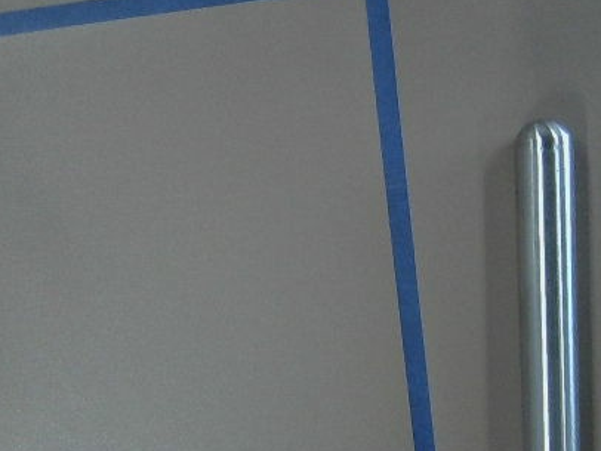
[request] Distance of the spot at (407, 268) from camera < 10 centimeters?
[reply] no
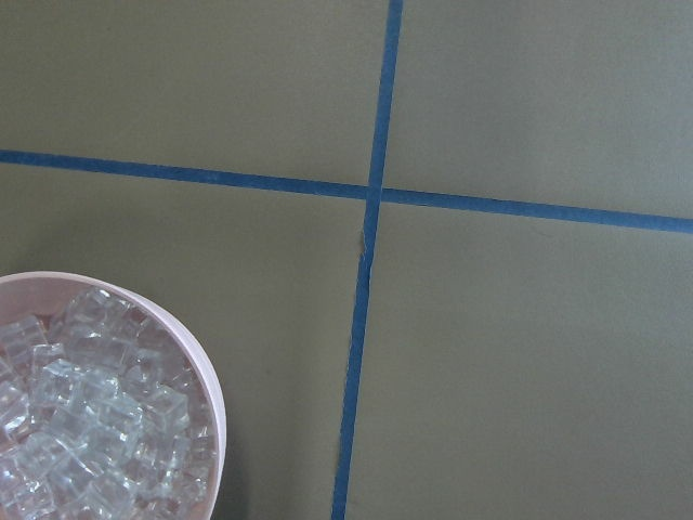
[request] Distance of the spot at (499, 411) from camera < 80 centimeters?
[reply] yes
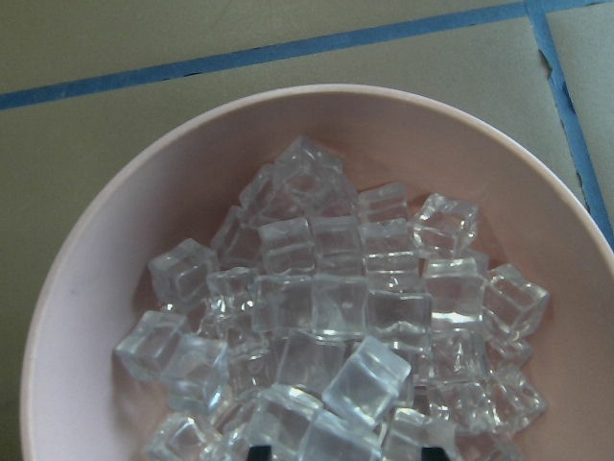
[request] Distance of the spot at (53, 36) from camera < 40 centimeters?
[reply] yes
